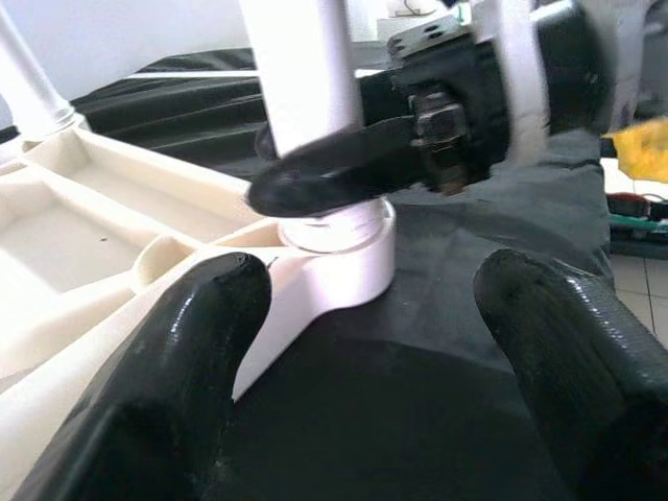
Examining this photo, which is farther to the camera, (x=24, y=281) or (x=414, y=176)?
(x=24, y=281)

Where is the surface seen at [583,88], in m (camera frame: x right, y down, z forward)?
(0.079, -0.053, 0.135)

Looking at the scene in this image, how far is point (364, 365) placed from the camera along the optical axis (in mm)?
185

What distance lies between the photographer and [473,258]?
229 mm

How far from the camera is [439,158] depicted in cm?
14.1

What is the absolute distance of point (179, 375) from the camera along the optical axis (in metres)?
0.062

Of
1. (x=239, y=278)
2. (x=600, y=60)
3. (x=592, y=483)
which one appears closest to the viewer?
(x=592, y=483)

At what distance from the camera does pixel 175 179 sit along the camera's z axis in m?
0.273

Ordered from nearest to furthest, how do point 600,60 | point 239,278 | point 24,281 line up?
point 239,278 < point 600,60 < point 24,281

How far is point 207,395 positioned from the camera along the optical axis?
6.7cm

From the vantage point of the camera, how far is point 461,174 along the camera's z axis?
0.482 feet

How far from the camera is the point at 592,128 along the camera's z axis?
148 millimetres

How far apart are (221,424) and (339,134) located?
0.368 feet

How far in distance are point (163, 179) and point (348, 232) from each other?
0.166 meters

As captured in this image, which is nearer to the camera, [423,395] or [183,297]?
[183,297]

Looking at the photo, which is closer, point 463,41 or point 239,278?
point 239,278

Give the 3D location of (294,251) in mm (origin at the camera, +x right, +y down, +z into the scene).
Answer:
(-18, -1, 185)

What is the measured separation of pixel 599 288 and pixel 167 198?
10.73 inches

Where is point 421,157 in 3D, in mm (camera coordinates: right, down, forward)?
(28, -32, 141)

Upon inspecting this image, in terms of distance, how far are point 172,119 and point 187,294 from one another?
429mm

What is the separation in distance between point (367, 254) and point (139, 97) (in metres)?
0.456

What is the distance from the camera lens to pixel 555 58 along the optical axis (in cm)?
13.1

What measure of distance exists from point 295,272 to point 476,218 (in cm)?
12.9
